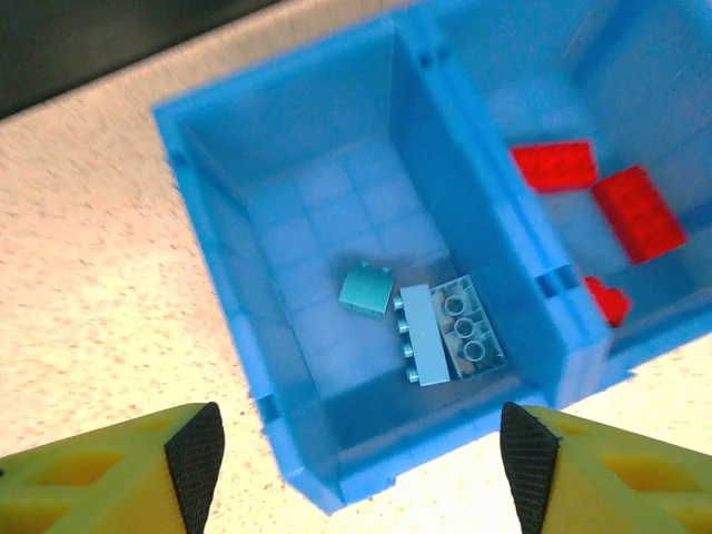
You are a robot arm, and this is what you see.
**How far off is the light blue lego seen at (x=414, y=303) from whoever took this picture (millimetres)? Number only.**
280

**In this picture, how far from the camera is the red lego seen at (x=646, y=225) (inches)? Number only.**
11.7

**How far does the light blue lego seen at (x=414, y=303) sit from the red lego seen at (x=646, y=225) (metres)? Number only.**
0.172

